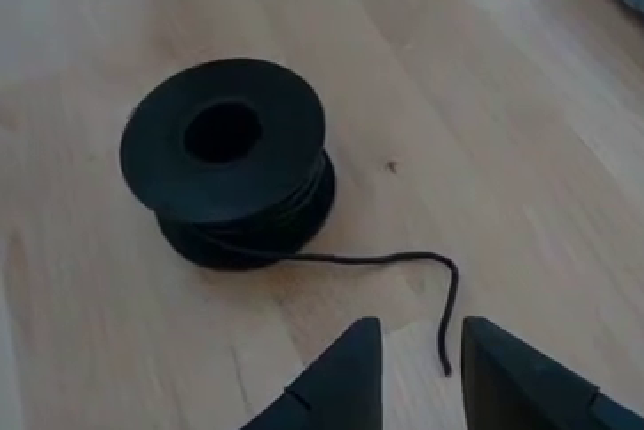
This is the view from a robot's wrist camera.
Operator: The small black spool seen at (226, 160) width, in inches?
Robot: About 2.4 inches.
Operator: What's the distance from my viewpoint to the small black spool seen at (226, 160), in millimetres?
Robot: Its depth is about 193 millimetres.
